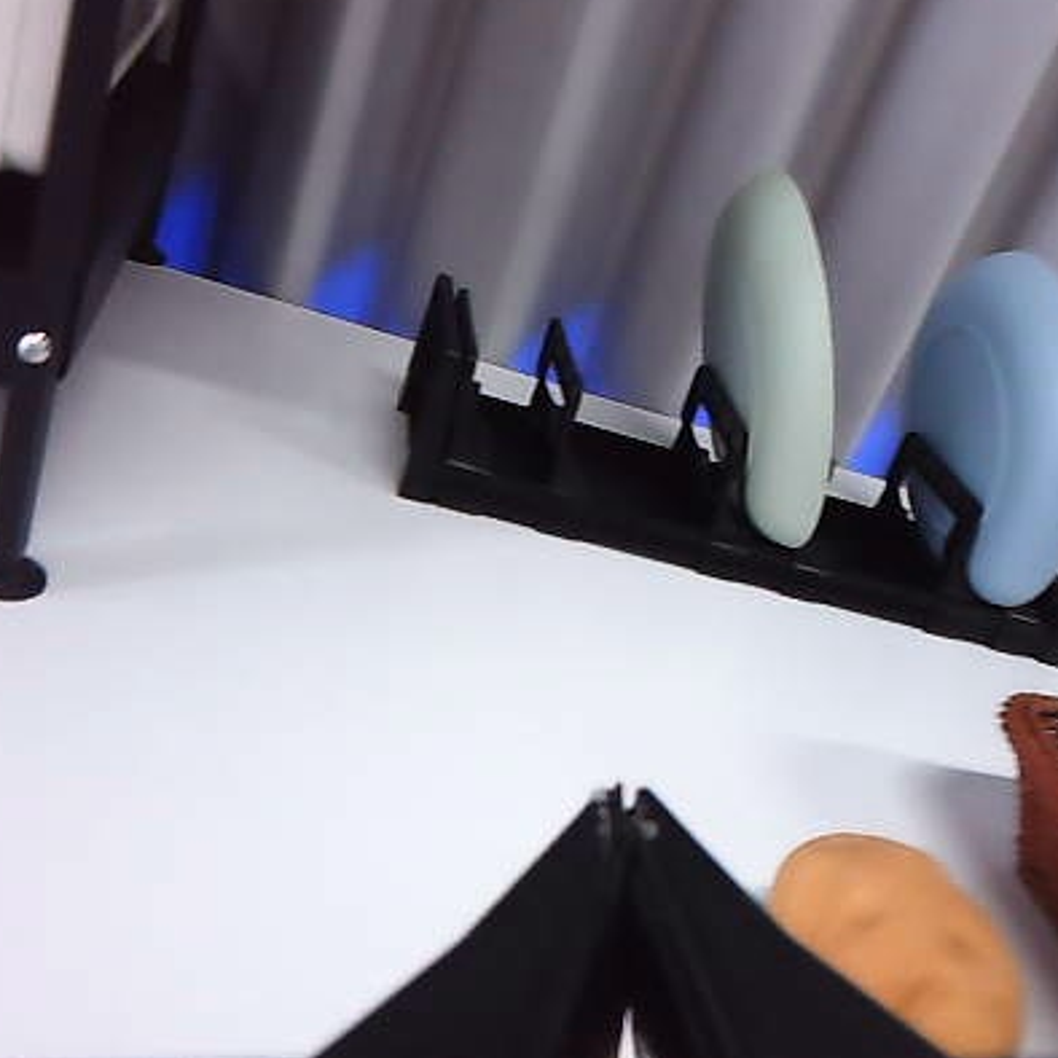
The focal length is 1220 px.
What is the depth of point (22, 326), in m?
0.374
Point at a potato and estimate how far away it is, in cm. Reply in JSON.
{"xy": [903, 935], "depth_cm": 35.9}
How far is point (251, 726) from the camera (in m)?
0.419
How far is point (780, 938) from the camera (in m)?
0.095
